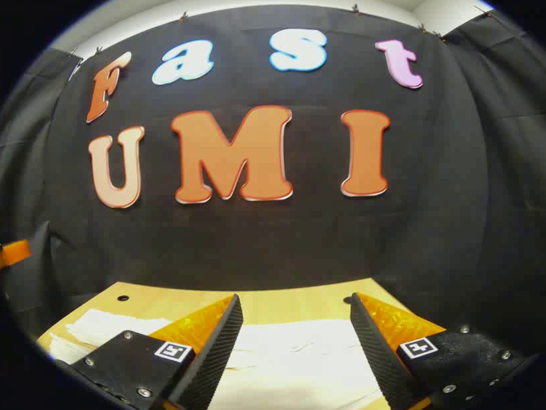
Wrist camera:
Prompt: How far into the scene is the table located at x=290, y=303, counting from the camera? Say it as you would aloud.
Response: Sixty-four centimetres.

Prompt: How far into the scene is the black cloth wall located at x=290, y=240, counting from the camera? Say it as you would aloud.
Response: Seventy centimetres.

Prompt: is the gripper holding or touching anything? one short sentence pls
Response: No, the fingers are open with nothing between them.

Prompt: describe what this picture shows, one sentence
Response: A fisheye wrist view of an open two-finger gripper in front of a light wooden table, with cutout letters spelling "Fast UMI" on a black cloth backdrop behind it.

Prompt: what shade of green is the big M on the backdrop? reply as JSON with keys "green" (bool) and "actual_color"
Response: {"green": false, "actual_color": "orange"}

